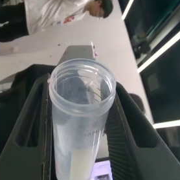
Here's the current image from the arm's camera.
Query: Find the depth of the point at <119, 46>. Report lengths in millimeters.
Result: 3256 mm
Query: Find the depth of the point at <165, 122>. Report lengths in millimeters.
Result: 4645 mm
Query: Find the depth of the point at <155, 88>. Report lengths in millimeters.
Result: 4762 mm
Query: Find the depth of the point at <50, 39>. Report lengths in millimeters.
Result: 3161 mm
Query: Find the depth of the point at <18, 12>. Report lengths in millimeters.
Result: 2038 mm
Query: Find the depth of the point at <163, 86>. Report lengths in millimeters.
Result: 4588 mm
